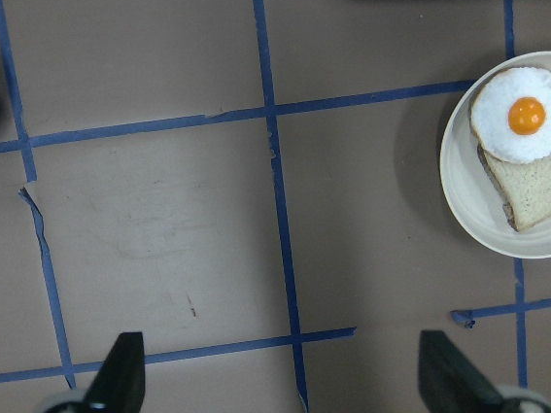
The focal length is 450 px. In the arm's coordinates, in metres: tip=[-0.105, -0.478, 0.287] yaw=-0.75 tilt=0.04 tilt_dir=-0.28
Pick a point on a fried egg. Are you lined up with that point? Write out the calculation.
Fried egg: pixel (510, 111)
Going straight down, the gripper lands at: (245, 211)
Offset right in the image ~ 0.247 m
Offset up in the image ~ 0.093 m
Image right, in the arm's axes = (cos(yaw), sin(yaw)) = (cos(-0.75), sin(-0.75)) = (0.732, -0.682)
Image up, in the arm's axes = (-sin(yaw), cos(yaw)) = (0.682, 0.732)
Move = offset right * image right + offset up * image up = 0.247 * (0.732, -0.682) + 0.093 * (0.682, 0.732) = (0.244, -0.100) m
Target = tip + move = (-0.105, -0.478) + (0.244, -0.100) = (0.139, -0.578) m
Length of the move = sqrt(0.244**2 + (-0.100)**2) = 0.264 m
Lined up (within 0.02 m)? 0.264 >= 0.02, so no
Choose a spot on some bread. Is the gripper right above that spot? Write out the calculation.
Bread: pixel (524, 184)
Going straight down, the gripper lands at: (245, 211)
Offset right in the image ~ 0.272 m
Offset up in the image ~ 0.024 m
Image right, in the arm's axes = (cos(yaw), sin(yaw)) = (cos(-0.75), sin(-0.75)) = (0.732, -0.682)
Image up, in the arm's axes = (-sin(yaw), cos(yaw)) = (0.682, 0.732)
Move = offset right * image right + offset up * image up = 0.272 * (0.732, -0.682) + 0.024 * (0.682, 0.732) = (0.215, -0.168) m
Target = tip + move = (-0.105, -0.478) + (0.215, -0.168) = (0.110, -0.646) m
Length of the move = sqrt(0.215**2 + (-0.168)**2) = 0.273 m
Lined up (within 0.02 m)? 0.273 >= 0.02, so no
